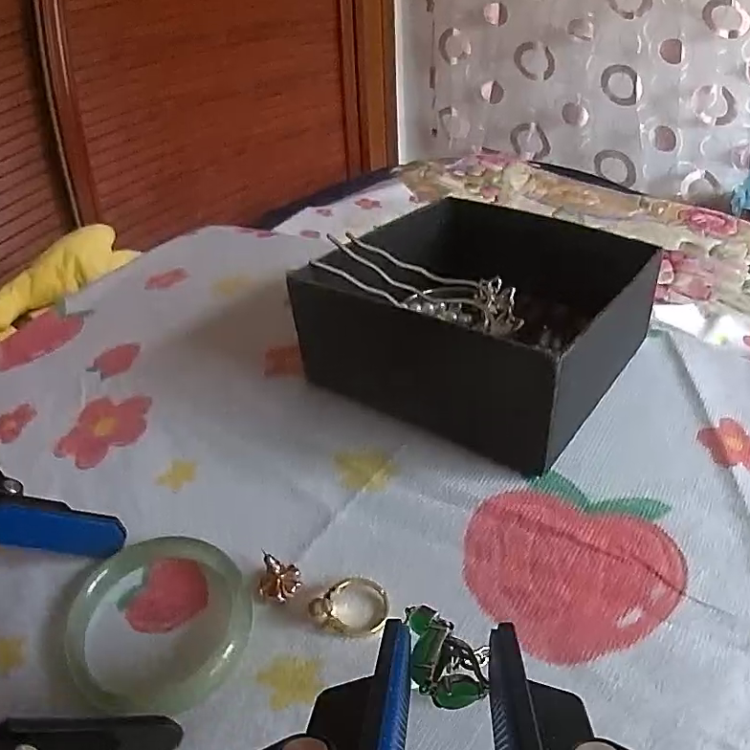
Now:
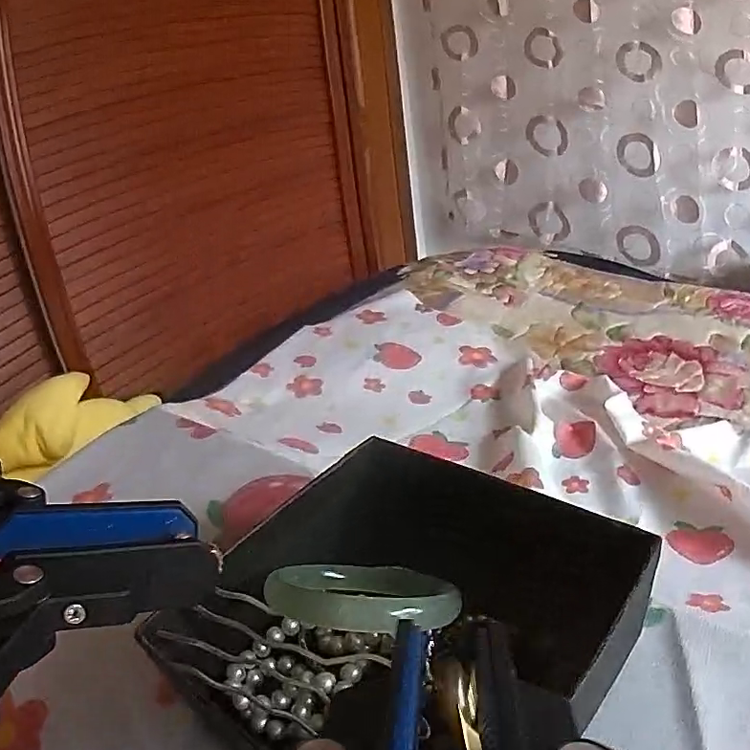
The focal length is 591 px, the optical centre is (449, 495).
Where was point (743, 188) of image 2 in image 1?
[720, 124]
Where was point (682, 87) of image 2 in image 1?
[669, 26]
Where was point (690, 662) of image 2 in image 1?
[682, 358]
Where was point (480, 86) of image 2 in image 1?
[473, 11]
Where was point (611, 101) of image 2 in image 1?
[599, 34]
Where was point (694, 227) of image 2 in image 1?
[669, 155]
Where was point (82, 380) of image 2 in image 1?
[111, 233]
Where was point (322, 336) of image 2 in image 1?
[324, 216]
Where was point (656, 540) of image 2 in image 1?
[658, 249]
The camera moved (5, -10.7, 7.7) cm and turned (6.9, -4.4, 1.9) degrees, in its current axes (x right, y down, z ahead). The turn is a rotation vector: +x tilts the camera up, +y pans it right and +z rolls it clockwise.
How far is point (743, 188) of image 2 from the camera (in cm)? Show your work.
Match in image 1: (720, 124)
Lens distortion: too large to triangulate
Estimated depth: about 149.8 cm
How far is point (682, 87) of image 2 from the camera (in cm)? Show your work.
Match in image 1: (669, 26)
Lens distortion: too large to triangulate
Estimated depth: about 138.3 cm
